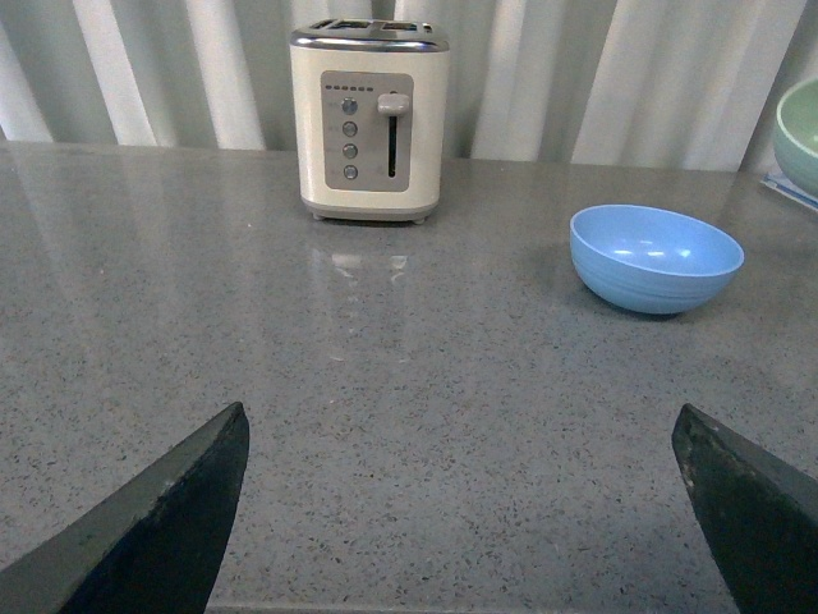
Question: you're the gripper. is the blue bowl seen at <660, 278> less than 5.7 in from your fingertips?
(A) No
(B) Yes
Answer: (A)

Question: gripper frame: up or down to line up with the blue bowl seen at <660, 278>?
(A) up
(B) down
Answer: (B)

